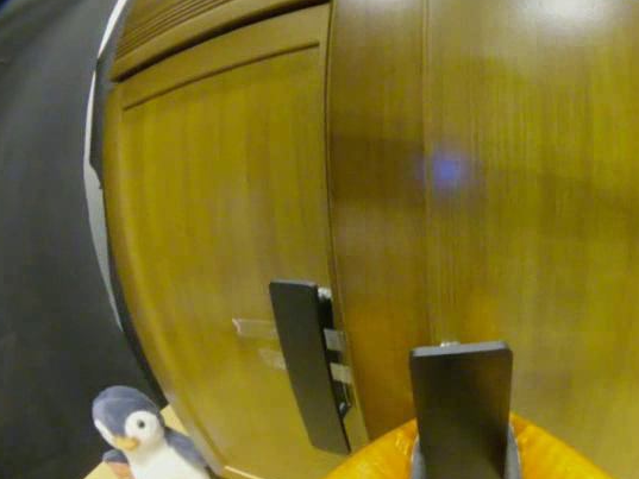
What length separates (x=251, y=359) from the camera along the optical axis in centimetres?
29.4

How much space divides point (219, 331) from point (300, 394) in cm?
10.3

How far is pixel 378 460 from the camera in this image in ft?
0.347

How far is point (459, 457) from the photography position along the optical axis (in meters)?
0.107

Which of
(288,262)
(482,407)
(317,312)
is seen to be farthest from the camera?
(288,262)

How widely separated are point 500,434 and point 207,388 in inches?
12.04

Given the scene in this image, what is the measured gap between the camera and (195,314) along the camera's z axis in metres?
0.307

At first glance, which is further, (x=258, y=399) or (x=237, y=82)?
(x=258, y=399)

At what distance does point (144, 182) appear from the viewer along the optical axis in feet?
0.968

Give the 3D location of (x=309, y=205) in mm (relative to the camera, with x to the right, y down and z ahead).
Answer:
(-6, -23, 228)

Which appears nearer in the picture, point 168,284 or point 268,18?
point 268,18

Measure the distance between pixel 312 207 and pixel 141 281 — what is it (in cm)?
20.3

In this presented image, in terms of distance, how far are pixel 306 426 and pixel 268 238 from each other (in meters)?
0.145

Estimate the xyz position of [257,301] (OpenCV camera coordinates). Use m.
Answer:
(-0.046, 0.048, 0.269)

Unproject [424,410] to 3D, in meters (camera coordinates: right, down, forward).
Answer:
(0.030, 0.063, 0.109)

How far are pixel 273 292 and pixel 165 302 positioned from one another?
16.1cm

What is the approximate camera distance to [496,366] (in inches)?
4.05

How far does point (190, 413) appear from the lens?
37.7cm

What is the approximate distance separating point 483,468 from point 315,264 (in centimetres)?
16.3

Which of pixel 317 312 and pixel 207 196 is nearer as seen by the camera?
pixel 317 312

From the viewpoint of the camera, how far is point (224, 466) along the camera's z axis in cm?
40.7

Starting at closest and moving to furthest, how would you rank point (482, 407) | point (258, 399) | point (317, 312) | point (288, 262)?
point (482, 407), point (317, 312), point (288, 262), point (258, 399)

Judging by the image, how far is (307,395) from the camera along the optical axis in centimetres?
22.6
